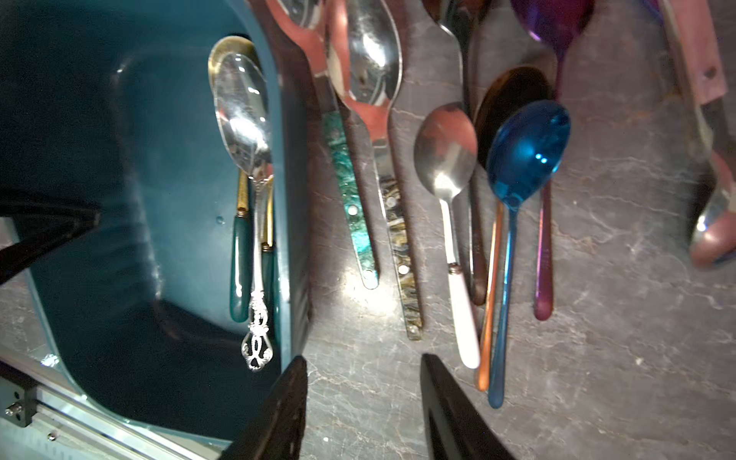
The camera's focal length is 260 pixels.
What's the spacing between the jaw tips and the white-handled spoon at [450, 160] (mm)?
Around 113 millimeters, I'd say.
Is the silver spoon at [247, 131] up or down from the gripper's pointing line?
Move up.
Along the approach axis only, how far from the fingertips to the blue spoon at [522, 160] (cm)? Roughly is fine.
Approximately 7 centimeters.
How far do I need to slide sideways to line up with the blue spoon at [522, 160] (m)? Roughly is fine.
It comes to 0.08 meters to the right.
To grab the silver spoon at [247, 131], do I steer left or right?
My answer: left.
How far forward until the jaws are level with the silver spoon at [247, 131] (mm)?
About 94 millimeters, forward only.
